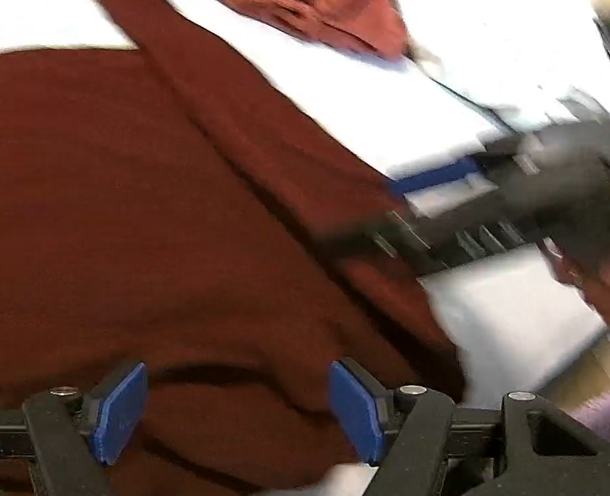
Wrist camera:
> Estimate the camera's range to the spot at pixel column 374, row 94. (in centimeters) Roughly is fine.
57
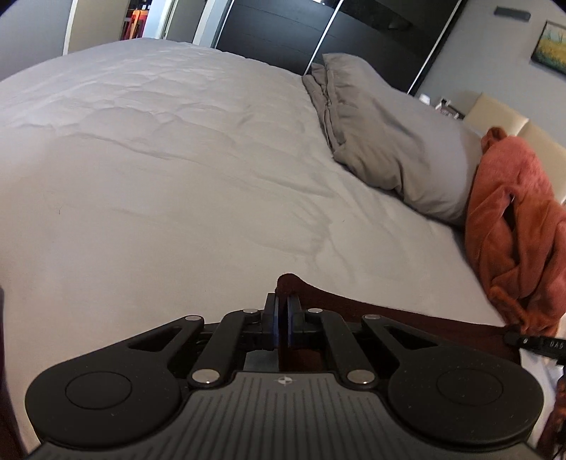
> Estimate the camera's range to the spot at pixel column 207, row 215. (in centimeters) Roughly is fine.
26
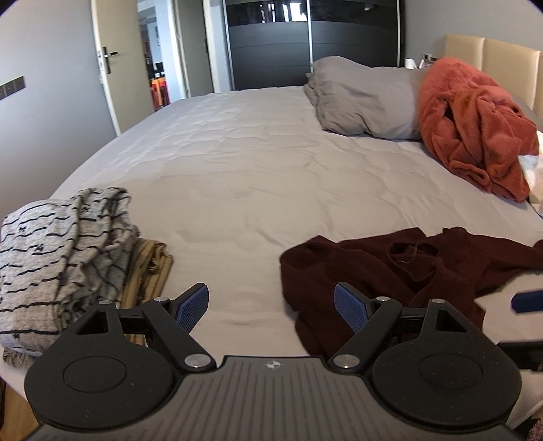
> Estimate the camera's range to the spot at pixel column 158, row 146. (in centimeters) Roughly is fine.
75
